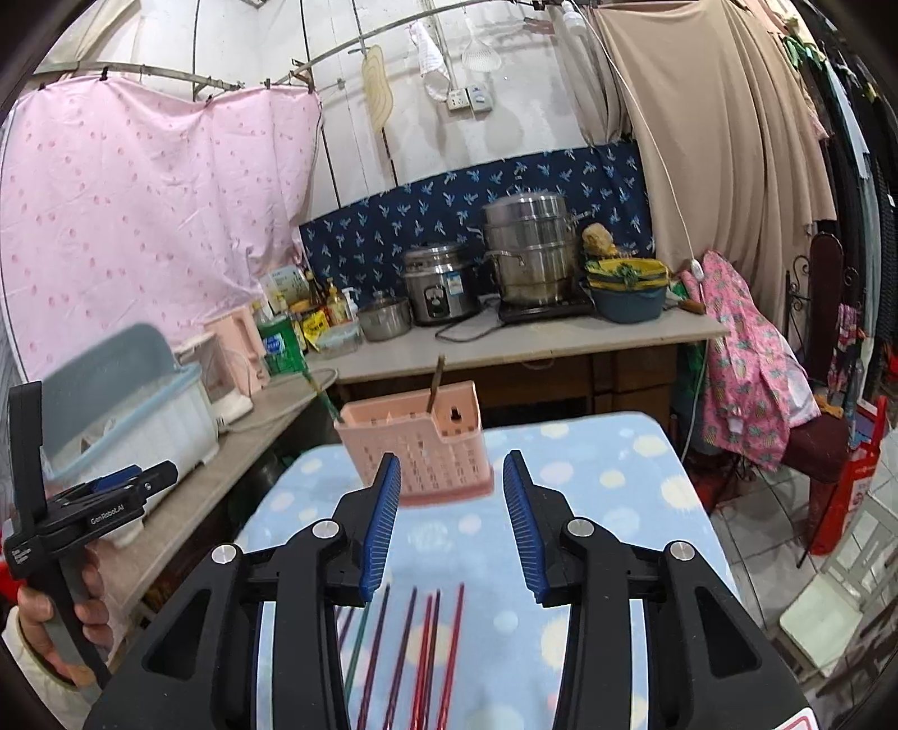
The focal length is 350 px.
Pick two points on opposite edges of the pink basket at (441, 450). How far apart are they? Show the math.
Physical size: about 15.9 cm
Edge pixels: (403, 393), (423, 504)
Size in pixels = sqrt((423 - 403)^2 + (504 - 393)^2) = 113 px
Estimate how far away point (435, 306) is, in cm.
110.6
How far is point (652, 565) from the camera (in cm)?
6.6
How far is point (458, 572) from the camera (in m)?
0.35
